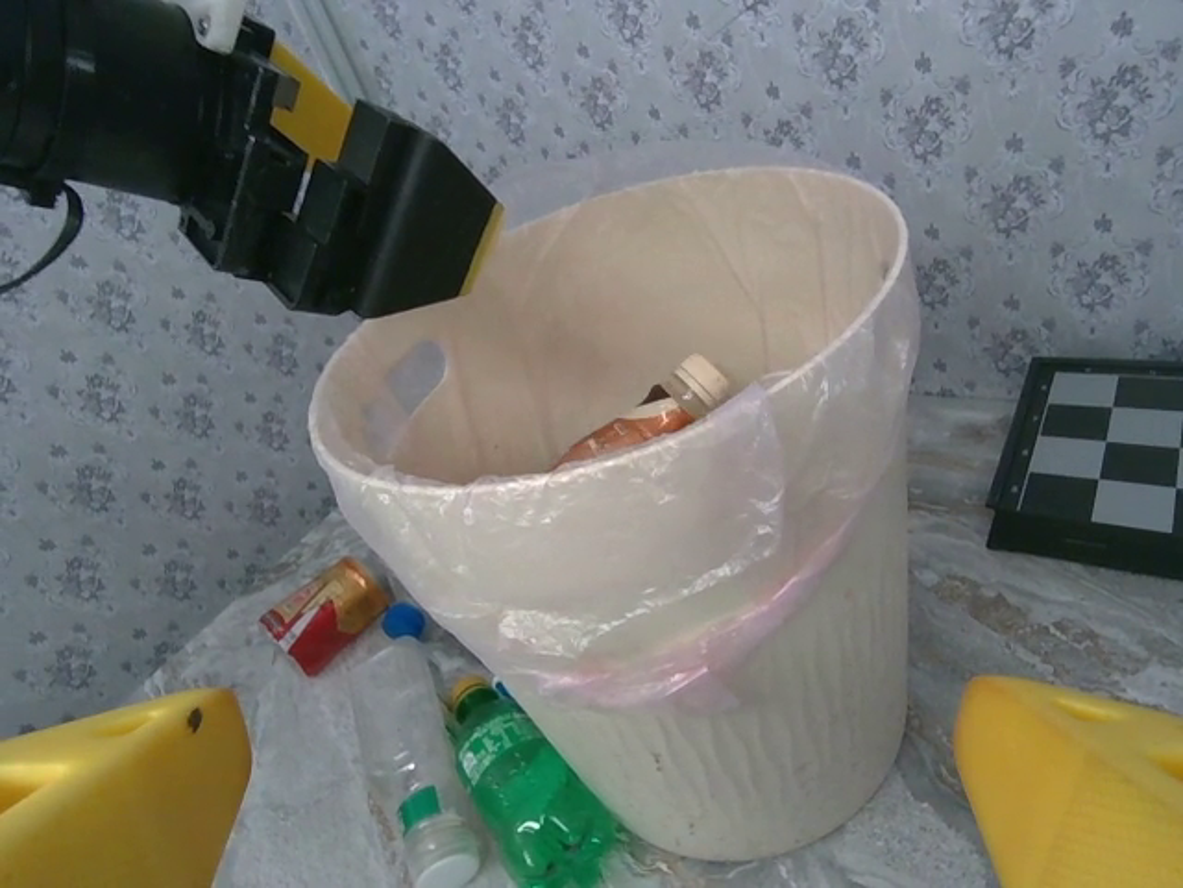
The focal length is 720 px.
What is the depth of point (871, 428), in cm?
23.1
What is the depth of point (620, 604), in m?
0.232
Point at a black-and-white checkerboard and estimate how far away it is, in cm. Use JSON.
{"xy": [1091, 470], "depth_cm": 47.5}
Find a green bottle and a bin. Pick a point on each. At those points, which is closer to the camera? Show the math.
Green bottle: pixel (551, 827), depth ≈ 38.6 cm
Bin: pixel (688, 600), depth ≈ 23.2 cm
Depths: 23.2 < 38.6
Answer: bin
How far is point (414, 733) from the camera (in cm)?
46.4
